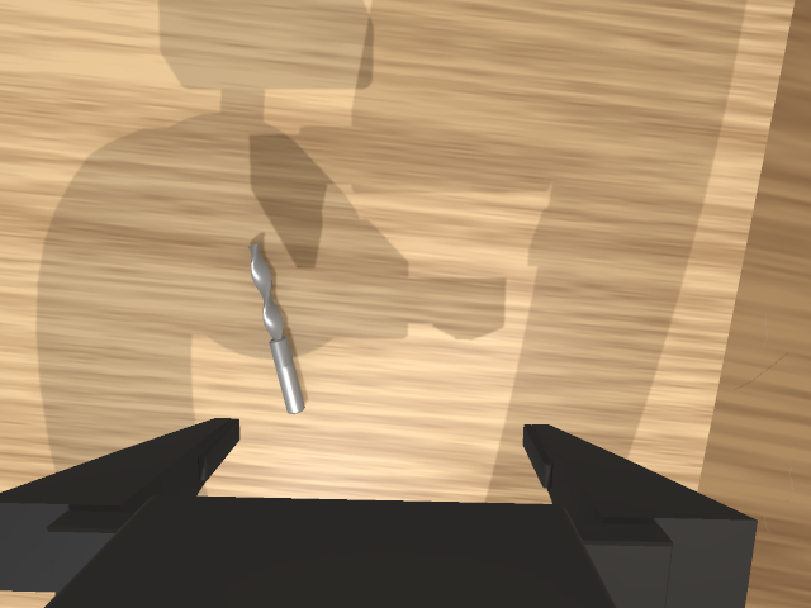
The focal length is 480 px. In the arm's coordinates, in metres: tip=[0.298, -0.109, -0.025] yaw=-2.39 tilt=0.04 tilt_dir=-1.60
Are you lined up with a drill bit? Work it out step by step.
Drill bit: pixel (276, 335)
Where the gripper would land: (388, 367)
Offset right in the image ~ -0.048 m
Offset up in the image ~ 0.016 m
Image right, in the arm's axes = (cos(yaw), sin(yaw)) = (cos(-2.39), sin(-2.39)) = (-0.731, -0.683)
Image up, in the arm's axes = (-sin(yaw), cos(yaw)) = (0.683, -0.731)
Move = offset right * image right + offset up * image up = -0.048 * (-0.731, -0.683) + 0.016 * (0.683, -0.731) = (0.046, 0.021) m
Goal = tip + move = (0.298, -0.109) + (0.046, 0.021) = (0.344, -0.088) m
Length of the move = sqrt(0.046**2 + 0.021**2) = 0.051 m
Lined up (within 0.02 m)? 0.051 >= 0.02, so no
